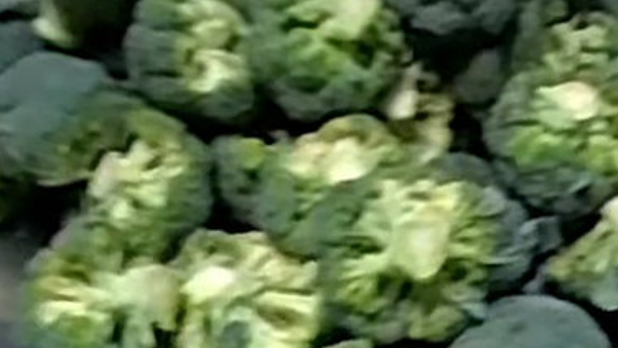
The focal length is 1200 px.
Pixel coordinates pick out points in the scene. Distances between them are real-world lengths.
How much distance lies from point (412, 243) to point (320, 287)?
9.7cm

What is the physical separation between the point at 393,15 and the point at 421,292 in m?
0.241

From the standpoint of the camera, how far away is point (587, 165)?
0.851m

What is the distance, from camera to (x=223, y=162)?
948 mm

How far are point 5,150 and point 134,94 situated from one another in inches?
4.27

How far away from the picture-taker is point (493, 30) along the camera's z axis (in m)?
0.917

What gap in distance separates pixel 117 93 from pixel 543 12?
0.341 metres

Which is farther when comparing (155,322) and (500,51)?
(500,51)

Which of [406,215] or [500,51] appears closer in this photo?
[406,215]

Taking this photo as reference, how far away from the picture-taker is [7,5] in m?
0.963

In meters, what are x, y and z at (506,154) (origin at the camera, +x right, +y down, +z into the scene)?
(0.145, -0.014, 0.873)

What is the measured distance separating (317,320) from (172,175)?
191 mm

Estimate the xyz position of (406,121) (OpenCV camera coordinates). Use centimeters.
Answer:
(7.6, -4.1, 93.9)

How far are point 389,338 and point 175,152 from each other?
248mm

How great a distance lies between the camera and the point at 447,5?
0.901m

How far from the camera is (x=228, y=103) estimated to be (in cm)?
91.6

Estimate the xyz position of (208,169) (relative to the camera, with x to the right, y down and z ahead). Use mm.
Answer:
(-78, -4, 933)

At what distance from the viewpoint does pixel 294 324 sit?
82.1cm

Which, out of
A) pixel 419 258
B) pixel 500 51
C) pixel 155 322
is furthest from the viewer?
pixel 500 51

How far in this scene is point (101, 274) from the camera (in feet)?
2.739

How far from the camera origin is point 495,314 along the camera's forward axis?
0.769 meters

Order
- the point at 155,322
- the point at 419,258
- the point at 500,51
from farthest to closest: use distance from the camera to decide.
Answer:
the point at 500,51 > the point at 155,322 > the point at 419,258
